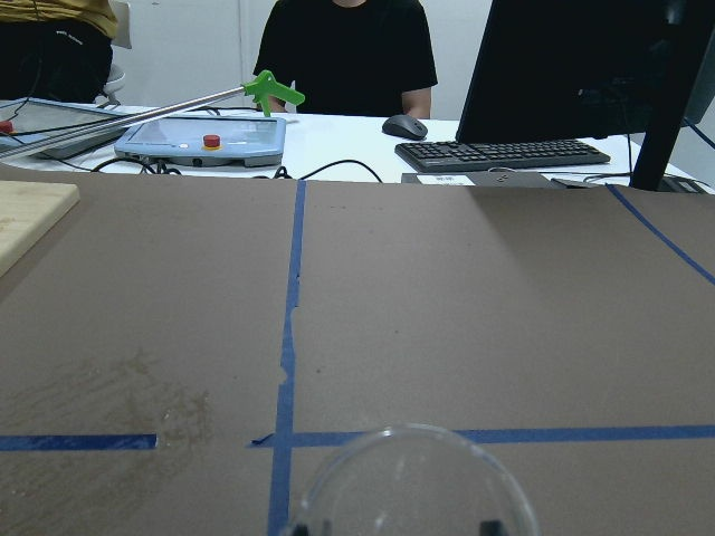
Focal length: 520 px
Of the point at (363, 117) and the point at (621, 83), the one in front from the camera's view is the point at (621, 83).
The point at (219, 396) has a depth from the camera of 32.3 centimeters.
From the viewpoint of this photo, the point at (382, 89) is 146.0 centimeters away.
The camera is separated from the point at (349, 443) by 29.8 centimeters.
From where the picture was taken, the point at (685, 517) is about 27.2 centimeters away.
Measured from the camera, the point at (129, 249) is 46.8 centimeters away.
